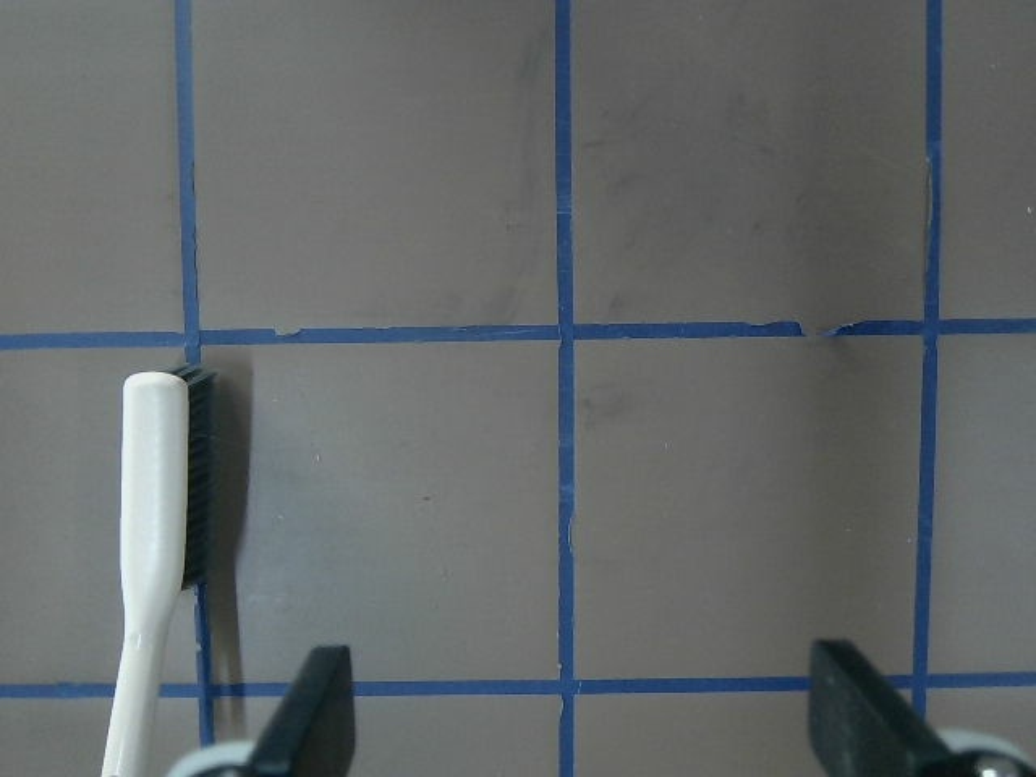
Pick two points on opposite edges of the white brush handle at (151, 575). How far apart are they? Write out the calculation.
Actual span: about 3.3 cm
Endpoints: (121, 573), (179, 577)
Span in pixels = sqrt((179 - 121)^2 + (577 - 573)^2) = 58 px
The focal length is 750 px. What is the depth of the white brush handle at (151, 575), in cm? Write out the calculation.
Distance from the camera = focal length * actual span / span in pixels = 750 * 3.3 / 58 = 42.7 cm
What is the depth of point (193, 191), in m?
0.481
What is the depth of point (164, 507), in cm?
44.3
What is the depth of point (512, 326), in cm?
48.7
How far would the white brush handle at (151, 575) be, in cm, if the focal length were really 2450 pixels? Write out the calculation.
Distance from the camera = focal length * actual span / span in pixels = 2450 * 3.3 / 58 = 139.4 cm
